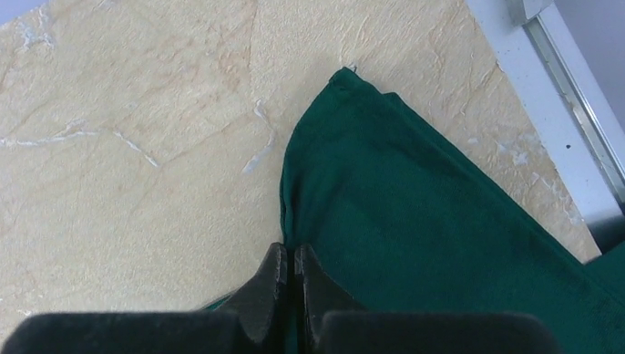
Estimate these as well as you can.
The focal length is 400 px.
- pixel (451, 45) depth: 16.3 centimetres
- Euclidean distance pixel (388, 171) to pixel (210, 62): 8.2 centimetres
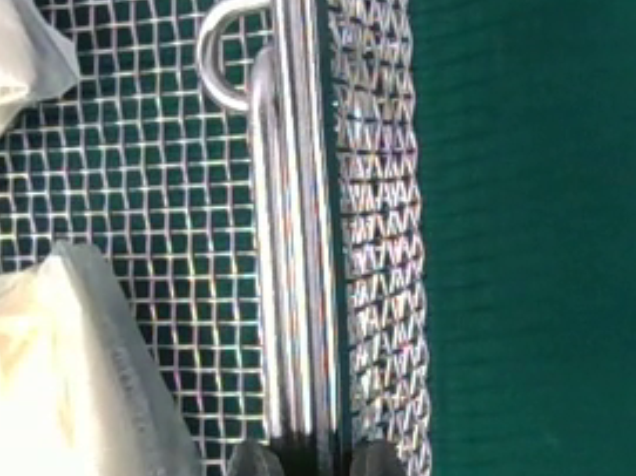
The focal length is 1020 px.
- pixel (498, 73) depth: 19.3 centimetres
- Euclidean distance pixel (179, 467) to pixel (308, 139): 10.7 centimetres
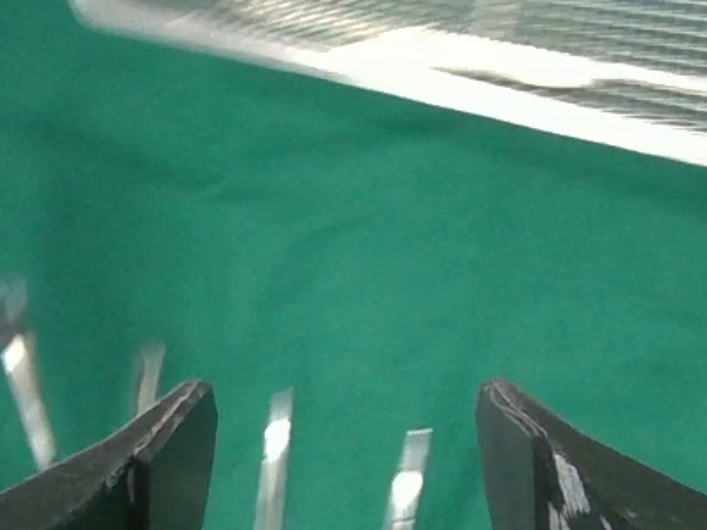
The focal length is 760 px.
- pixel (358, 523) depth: 37.2 centimetres
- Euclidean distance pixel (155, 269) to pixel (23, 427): 19.6 centimetres
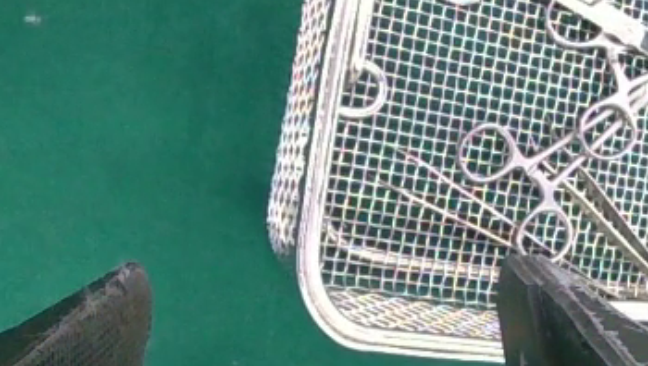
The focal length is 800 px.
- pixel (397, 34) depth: 29.2 centimetres
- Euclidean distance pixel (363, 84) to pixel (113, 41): 9.1 centimetres
